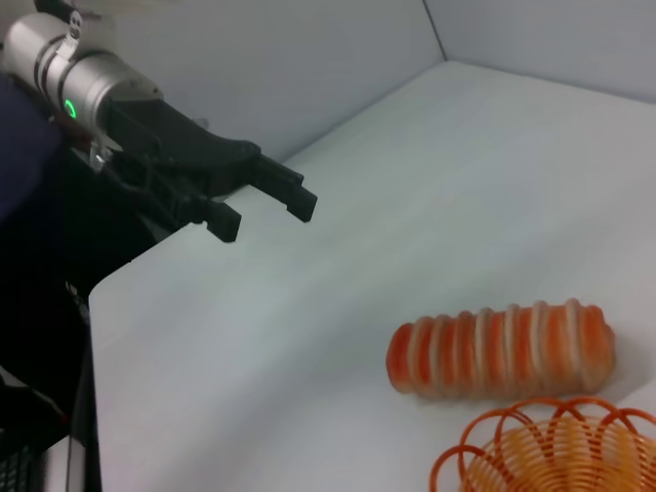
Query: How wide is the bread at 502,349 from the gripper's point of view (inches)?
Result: 2.1
